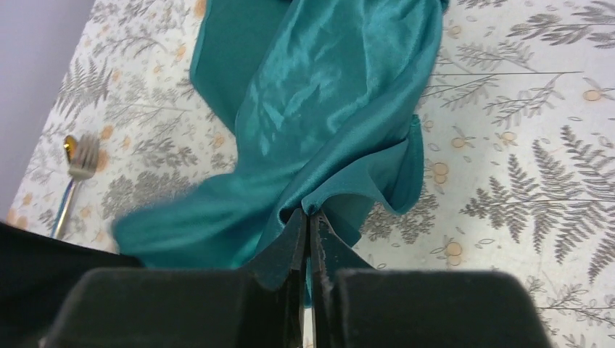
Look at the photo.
The fork: still ahead of the fingertips after they advance 9cm in the direction they face? Yes
What lateral correction lines the TCP up with the fork? Something like 28.7cm left.
Please report the left/right offset of the flowered table cover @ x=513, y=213 from the gripper. It comes to 14.1cm right.
